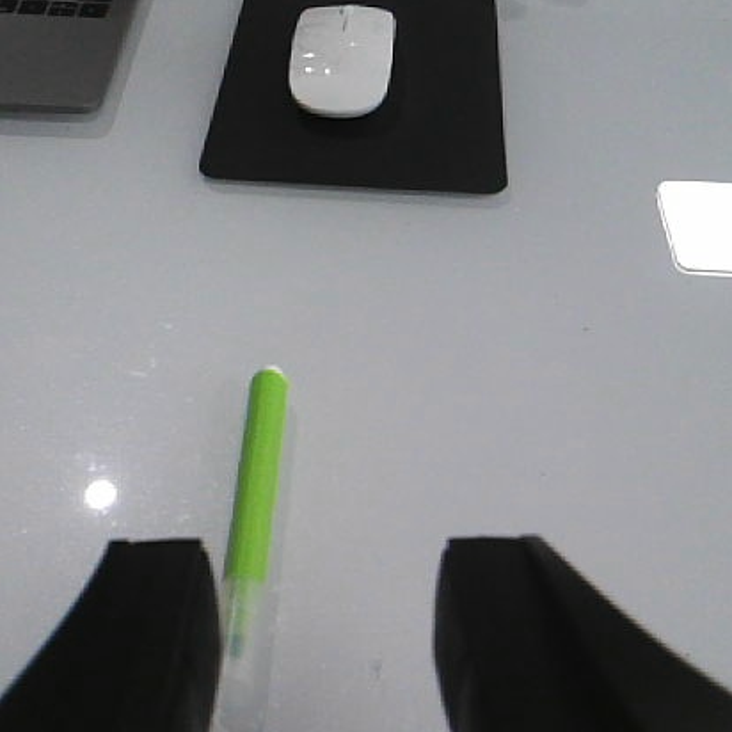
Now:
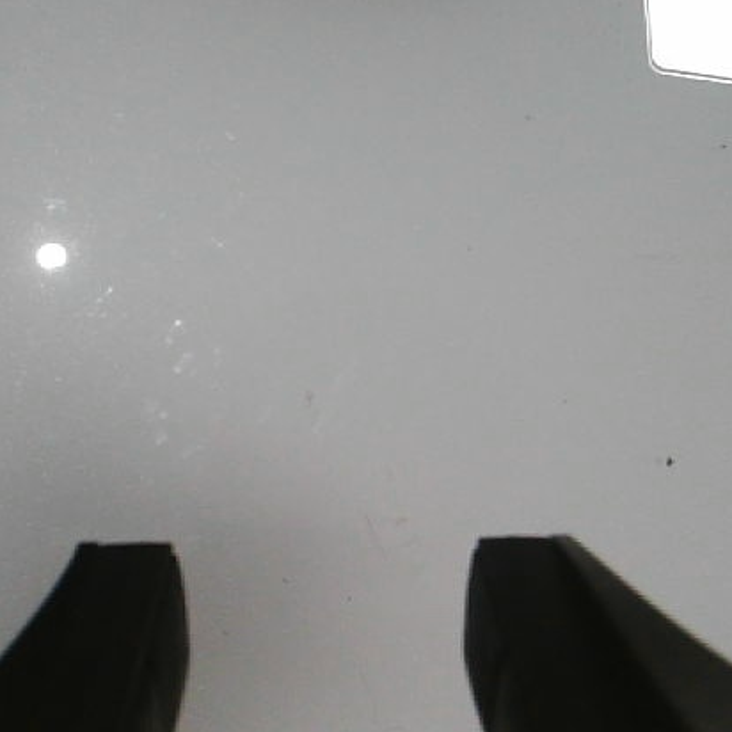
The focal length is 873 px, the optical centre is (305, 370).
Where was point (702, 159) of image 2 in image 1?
out of view
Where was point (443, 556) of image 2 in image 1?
out of view
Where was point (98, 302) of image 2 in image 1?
hidden
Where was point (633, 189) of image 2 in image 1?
[686, 393]
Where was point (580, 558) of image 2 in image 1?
on the gripper
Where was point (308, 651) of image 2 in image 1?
out of view
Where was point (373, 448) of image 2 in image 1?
hidden
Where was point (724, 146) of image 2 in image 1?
out of view
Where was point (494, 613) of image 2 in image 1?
on the gripper
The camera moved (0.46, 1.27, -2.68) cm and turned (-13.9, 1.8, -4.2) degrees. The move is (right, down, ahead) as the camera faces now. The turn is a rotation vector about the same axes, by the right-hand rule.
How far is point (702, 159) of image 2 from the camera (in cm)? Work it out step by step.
Match in image 1: out of view, so can't triangulate
Estimated depth ~ 42.9 cm
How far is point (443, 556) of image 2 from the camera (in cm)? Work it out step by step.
Match in image 1: out of view, so can't triangulate
Estimated depth ~ 33.6 cm
